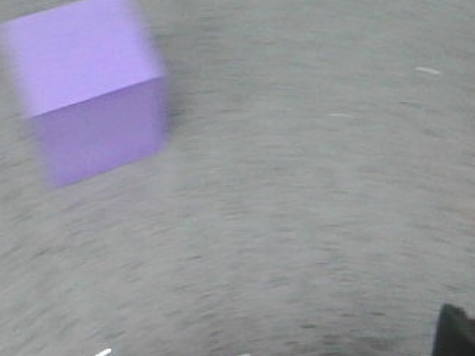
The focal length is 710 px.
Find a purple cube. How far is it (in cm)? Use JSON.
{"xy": [82, 59], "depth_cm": 33.2}
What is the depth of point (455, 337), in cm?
9.6
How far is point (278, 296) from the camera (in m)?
0.332
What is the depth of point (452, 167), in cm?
36.5
